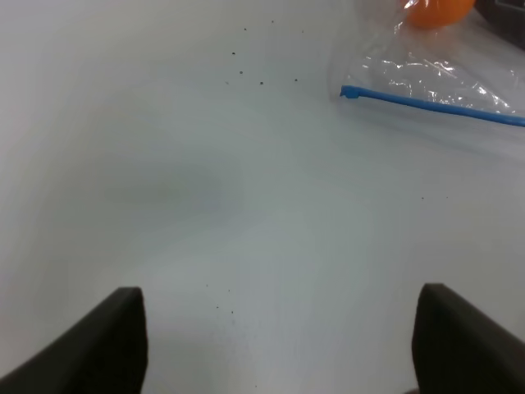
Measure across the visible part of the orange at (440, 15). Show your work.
Physical size ~ 6.0 cm
Opposite edges: (407, 15), (466, 15)
Size in pixels = 466 - 407 = 59 px
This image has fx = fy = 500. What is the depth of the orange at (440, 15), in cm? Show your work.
Distance = focal length * physical size / size in pixels = 500 * 6.0 / 59 = 50.8 cm
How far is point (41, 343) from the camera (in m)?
0.347
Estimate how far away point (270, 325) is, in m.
0.364
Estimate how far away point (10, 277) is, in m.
0.368
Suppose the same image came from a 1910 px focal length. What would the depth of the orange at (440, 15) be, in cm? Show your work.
Distance = focal length * physical size / size in pixels = 1910 * 6.0 / 59 = 194.2 cm
